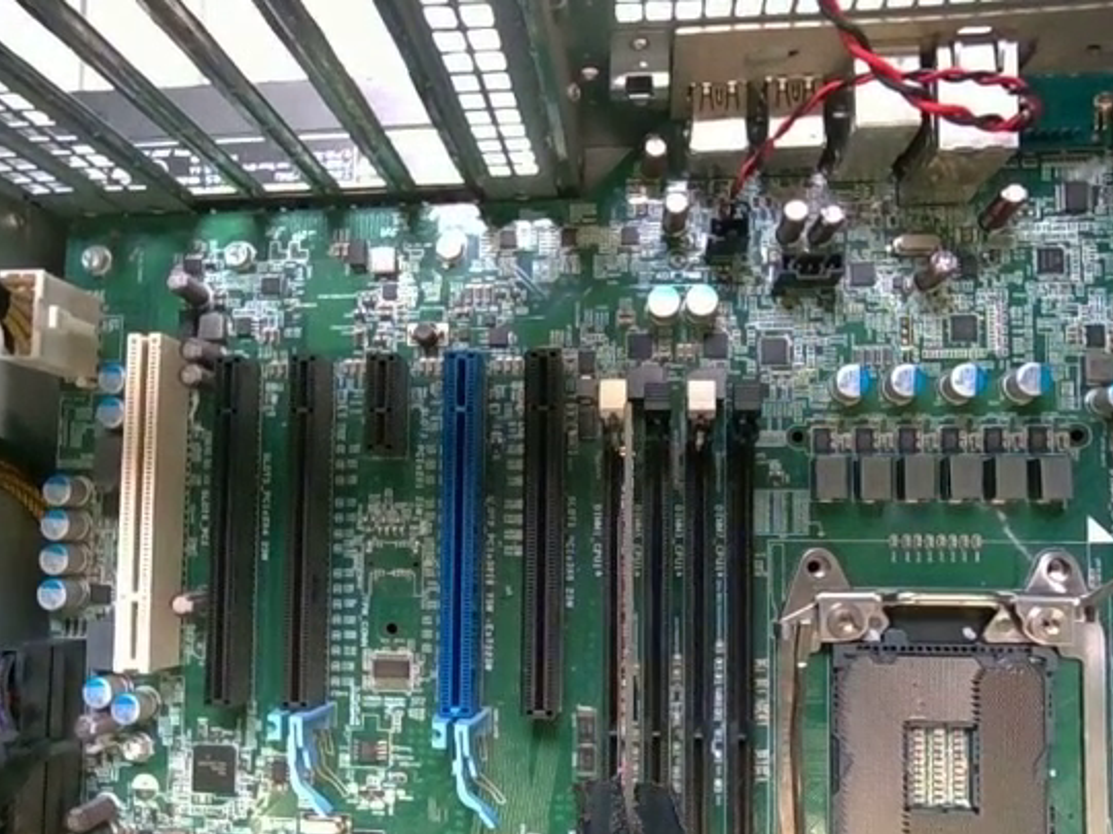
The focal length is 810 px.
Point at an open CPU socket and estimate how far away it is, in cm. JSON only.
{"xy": [945, 750], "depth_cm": 19.3}
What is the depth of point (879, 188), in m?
0.203
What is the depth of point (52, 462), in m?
0.221
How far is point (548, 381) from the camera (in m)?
0.203
